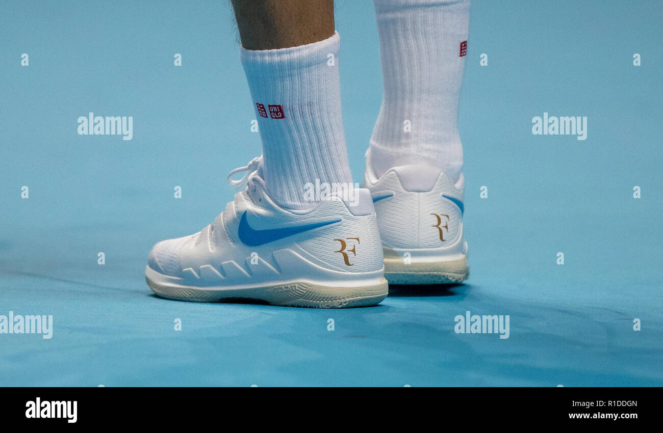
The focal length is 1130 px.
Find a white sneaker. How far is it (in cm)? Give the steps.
Pixel: (276, 253)
Edges: (149, 260), (380, 247)
Span in the image = sqrt((380 - 149)^2 + (260 - 247)^2) = 231 px
Physical span ≈ 24.5 cm
Distance from the camera = focal length * physical span / span in the image = 1130 * 24.5 / 231 = 119.8 cm
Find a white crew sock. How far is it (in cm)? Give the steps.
Pixel: (298, 117)
Edges: (291, 48), (306, 207)
Span in the image = sqrt((306 - 291)^2 + (207 - 48)^2) = 160 px
Physical span ≈ 16.5 cm
Distance from the camera = focal length * physical span / span in the image = 1130 * 16.5 / 160 = 116.5 cm
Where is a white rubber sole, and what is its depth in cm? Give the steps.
Pixel: (274, 292)
Edges: (151, 288), (386, 296)
Span in the image = sqrt((386 - 151)^2 + (296 - 288)^2) = 235 px
Physical span ≈ 24.8 cm
Distance from the camera = focal length * physical span / span in the image = 1130 * 24.8 / 235 = 119.3 cm
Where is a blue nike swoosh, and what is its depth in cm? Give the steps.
Pixel: (272, 234)
Edges: (240, 235), (339, 220)
Span in the image = sqrt((339 - 240)^2 + (235 - 220)^2) = 100 px
Physical span ≈ 10.7 cm
Distance from the camera = focal length * physical span / span in the image = 1130 * 10.7 / 100 = 120.9 cm
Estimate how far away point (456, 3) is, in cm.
132.2
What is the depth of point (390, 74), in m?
1.348
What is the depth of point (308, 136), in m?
1.171
